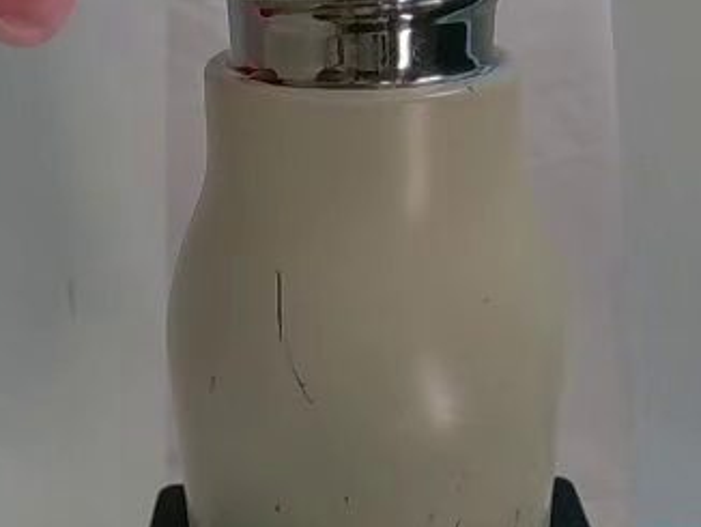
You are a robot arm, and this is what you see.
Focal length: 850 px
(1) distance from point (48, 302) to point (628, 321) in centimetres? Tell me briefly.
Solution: Close to 39.6 centimeters.
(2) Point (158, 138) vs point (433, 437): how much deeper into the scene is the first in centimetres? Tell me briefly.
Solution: By about 40.2 centimeters.
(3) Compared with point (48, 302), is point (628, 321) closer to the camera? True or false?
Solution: false
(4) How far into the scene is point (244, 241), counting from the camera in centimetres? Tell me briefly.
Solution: Close to 12.6 centimeters.
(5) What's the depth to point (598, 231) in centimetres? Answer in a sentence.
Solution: It's about 58.7 centimeters away.
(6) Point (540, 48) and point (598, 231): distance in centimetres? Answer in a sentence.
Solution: My estimate is 13.5 centimeters.
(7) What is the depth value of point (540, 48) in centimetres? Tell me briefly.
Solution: Estimated at 59.5 centimeters.
